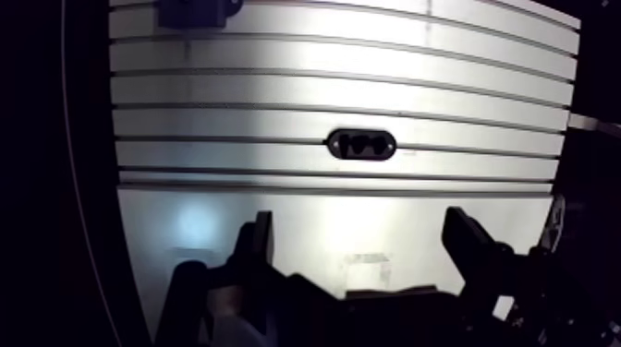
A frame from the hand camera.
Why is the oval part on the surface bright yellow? The oval part is black, not yellow.
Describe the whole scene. A silvery surface with long parallel grooves fills most of the view, with a smooth area nearer the camera. A black oval part sits near the middle and a dark blue object is at the top edge. Black gripper fingers reach in from the bottom, and the surroundings are very dark.
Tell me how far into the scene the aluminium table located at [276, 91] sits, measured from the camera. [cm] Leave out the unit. 48.8
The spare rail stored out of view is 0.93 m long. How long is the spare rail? 0.93 m
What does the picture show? A dark gripper is held over a pale, grooved metal surface with a small black rounded part on it.
